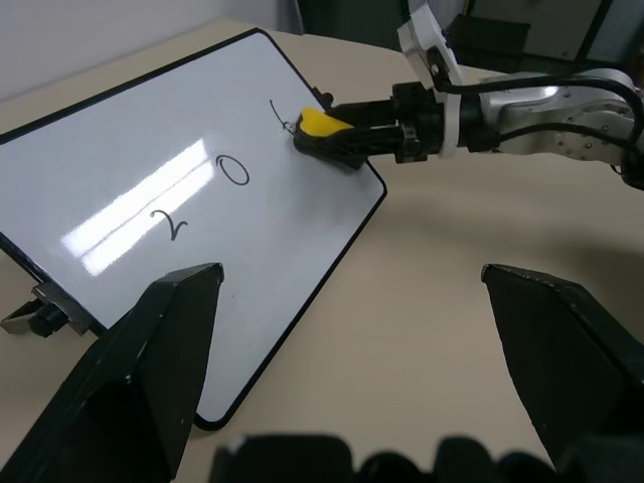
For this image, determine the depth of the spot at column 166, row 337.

about 6.9 centimetres

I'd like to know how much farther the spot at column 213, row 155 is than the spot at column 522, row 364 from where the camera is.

about 22.7 centimetres

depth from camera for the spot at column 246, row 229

about 30.8 centimetres

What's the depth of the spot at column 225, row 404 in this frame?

about 25.7 centimetres

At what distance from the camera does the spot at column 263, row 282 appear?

about 30.2 centimetres

